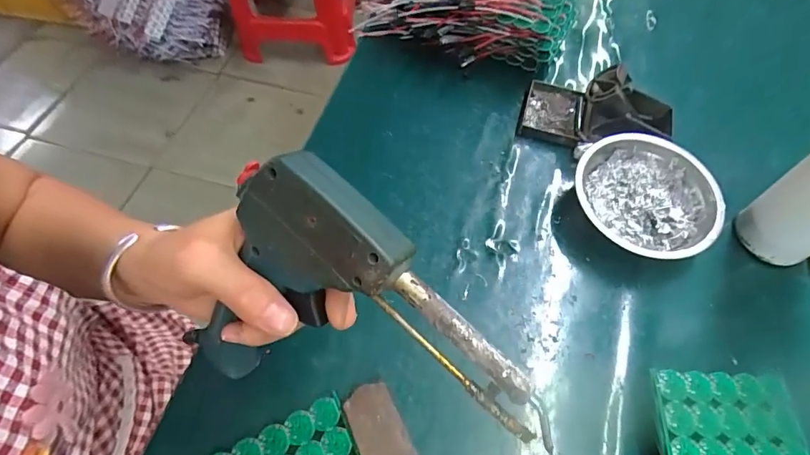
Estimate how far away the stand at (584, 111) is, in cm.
42.4
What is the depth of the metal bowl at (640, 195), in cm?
39.5
